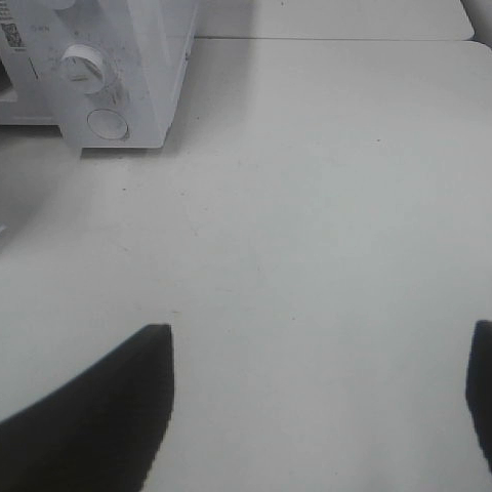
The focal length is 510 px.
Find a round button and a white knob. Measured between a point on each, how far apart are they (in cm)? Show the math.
Round button: pixel (107, 123), depth ≈ 48.5 cm
White knob: pixel (86, 71), depth ≈ 42.4 cm
Offset in the image plane ≈ 3.2 cm
Depth offset = 48.5 - 42.4 = 6.1 cm
Distance = √(offset in the image plane² + depth offset²) = √(3.2² + 6.1²) = 6.9 cm
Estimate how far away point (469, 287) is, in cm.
43.2
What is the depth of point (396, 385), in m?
0.371
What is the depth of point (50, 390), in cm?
36.4
